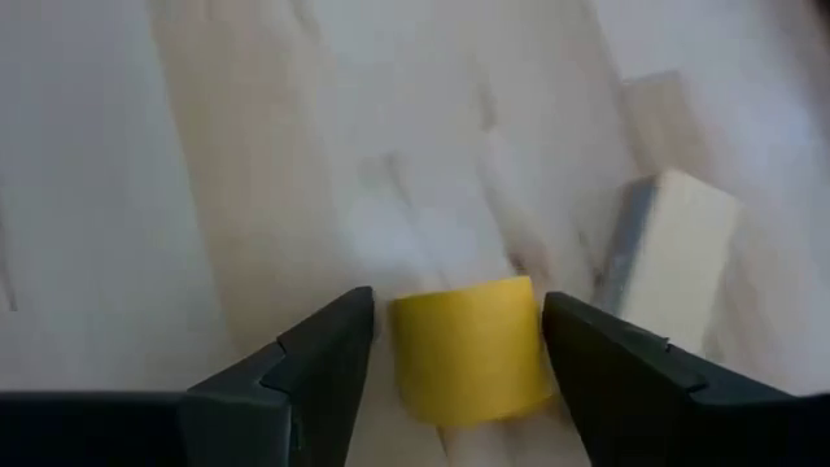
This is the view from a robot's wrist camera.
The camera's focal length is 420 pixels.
### Now find how far the small yellow plastic cube block located at (470, 349) is from the tan rectangular plastic block located at (676, 260).
About 0.060m apart.

### How wide is the small yellow plastic cube block located at (470, 349) where the fingers would close on it?
Around 0.036m, I'd say.

